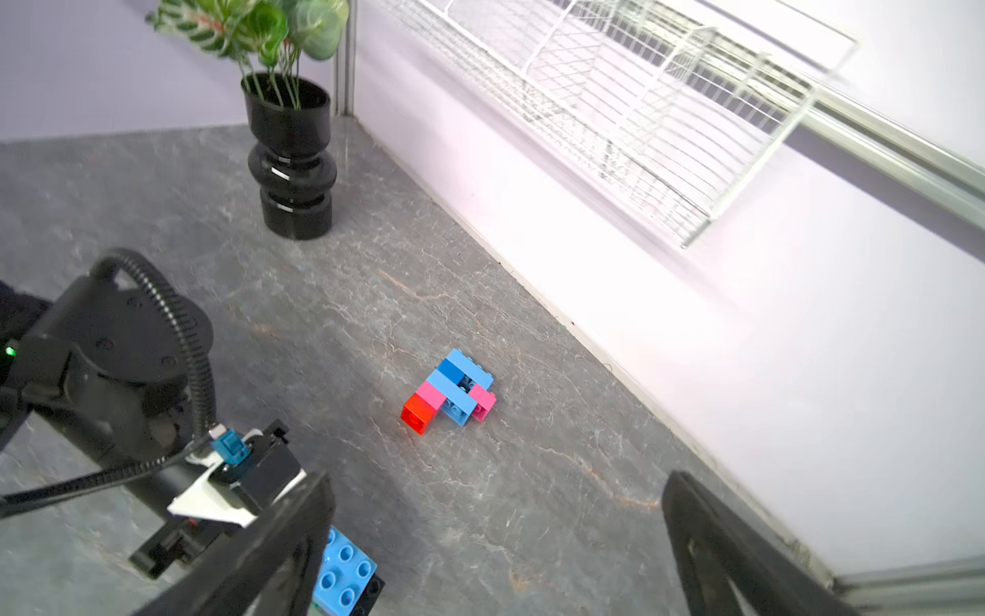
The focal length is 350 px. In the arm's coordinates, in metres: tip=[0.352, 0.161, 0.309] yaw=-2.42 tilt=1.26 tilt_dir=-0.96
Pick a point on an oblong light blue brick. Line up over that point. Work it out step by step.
Oblong light blue brick: at (340, 576)
Going straight down, the gripper lands at: (385, 611)
Gap right in the picture ~ -0.040 m
Gap up in the picture ~ 0.006 m
Picture right, in the arm's axes = (cos(yaw), sin(yaw)) = (cos(-2.42), sin(-2.42)) = (-0.751, -0.661)
Picture up, in the arm's axes = (-sin(yaw), cos(yaw)) = (0.661, -0.751)
Move = gap right * picture right + gap up * picture up = -0.040 * (-0.751, -0.661) + 0.006 * (0.661, -0.751) = (0.034, 0.022) m
Goal = tip + move = (0.352, 0.161) + (0.034, 0.022) = (0.386, 0.183) m
Distance to move = sqrt(0.034**2 + 0.022**2) = 0.040 m
Lined up before moving (within 0.02 m)? 0.040 >= 0.02, so no
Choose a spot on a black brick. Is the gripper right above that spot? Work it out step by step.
Black brick: at (373, 592)
Going straight down, the gripper lands at: (385, 611)
Gap right in the picture ~ -0.018 m
Gap up in the picture ~ 0.001 m
Picture right, in the arm's axes = (cos(yaw), sin(yaw)) = (cos(-2.42), sin(-2.42)) = (-0.751, -0.661)
Picture up, in the arm's axes = (-sin(yaw), cos(yaw)) = (0.661, -0.751)
Move = gap right * picture right + gap up * picture up = -0.018 * (-0.751, -0.661) + 0.001 * (0.661, -0.751) = (0.014, 0.011) m
Goal = tip + move = (0.352, 0.161) + (0.014, 0.011) = (0.366, 0.172) m
Distance to move = sqrt(0.014**2 + 0.011**2) = 0.018 m
Lined up (within 0.02 m)? 0.018 < 0.02, so yes
